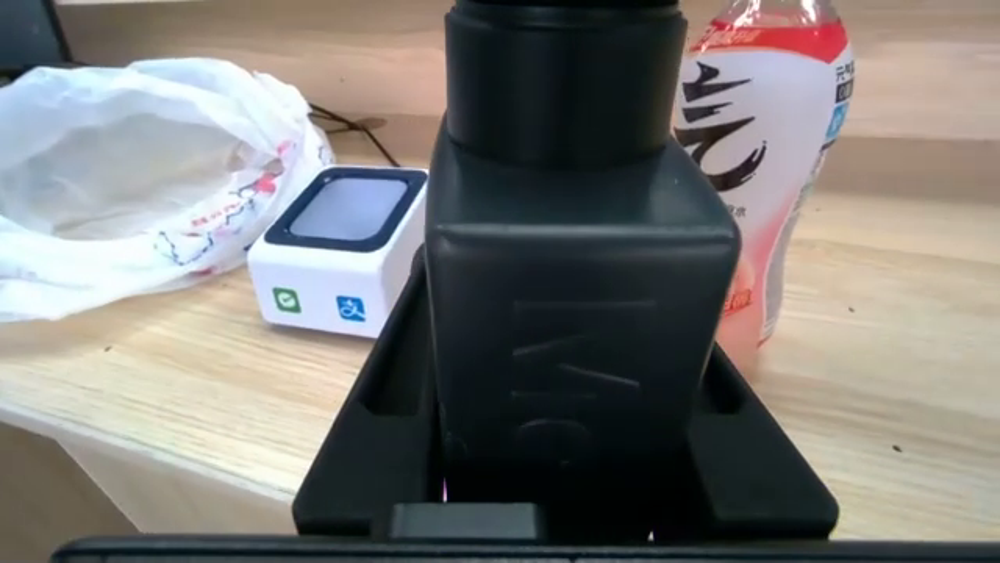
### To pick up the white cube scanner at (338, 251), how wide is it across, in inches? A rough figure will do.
4 inches.

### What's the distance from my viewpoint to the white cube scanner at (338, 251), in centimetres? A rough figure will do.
30 centimetres.

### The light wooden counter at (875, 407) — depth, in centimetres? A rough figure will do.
26 centimetres.

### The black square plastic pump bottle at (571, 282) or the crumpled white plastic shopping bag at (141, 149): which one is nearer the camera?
The black square plastic pump bottle.

